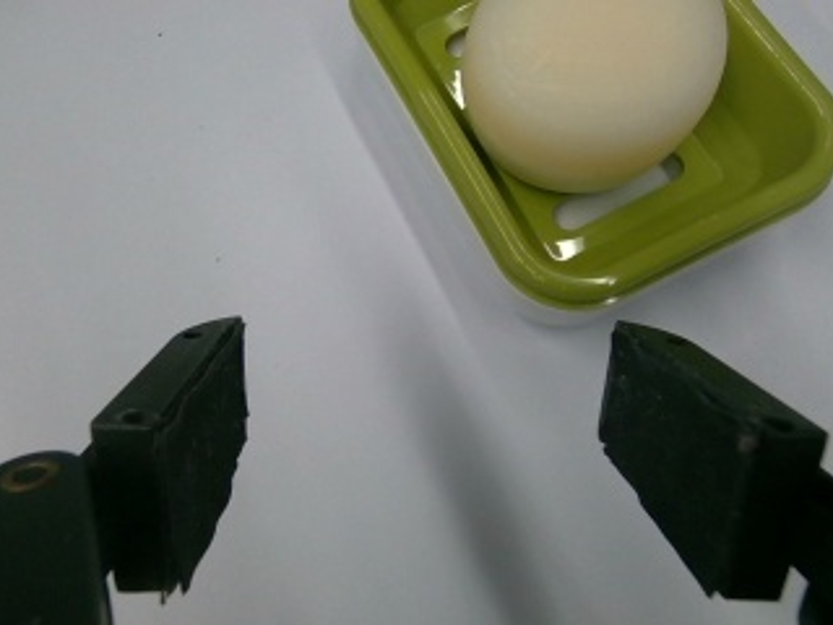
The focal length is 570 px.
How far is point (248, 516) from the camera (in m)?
0.17
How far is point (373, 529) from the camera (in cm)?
16.2
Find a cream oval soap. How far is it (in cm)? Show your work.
Pixel: (594, 84)
Endpoints: (464, 96), (714, 96)
Size in the image = 714 - 464 = 250 px
Actual size ≈ 6.1 cm
Distance from the camera = focal length × actual size / size in the image = 570 × 6.1 / 250 = 13.9 cm
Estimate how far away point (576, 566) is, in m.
0.15
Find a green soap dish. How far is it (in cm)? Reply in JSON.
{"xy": [782, 144], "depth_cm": 14.8}
